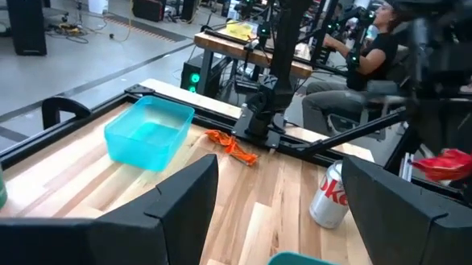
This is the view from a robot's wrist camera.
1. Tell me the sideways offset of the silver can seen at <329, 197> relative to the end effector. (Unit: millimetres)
The TCP must translate sideways to align with the silver can seen at <329, 197>, by 116 millimeters right.
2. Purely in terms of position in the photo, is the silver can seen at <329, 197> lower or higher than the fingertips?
The silver can seen at <329, 197> is lower in the photo.
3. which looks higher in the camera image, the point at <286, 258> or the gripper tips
The gripper tips are higher in the camera image.
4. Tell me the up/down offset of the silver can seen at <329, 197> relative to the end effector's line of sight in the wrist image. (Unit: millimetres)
From the hand camera's perspective, the silver can seen at <329, 197> is offset from the gripper centerline by 232 millimeters down.
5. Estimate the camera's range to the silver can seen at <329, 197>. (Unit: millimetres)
The silver can seen at <329, 197> sits 470 millimeters from the camera.
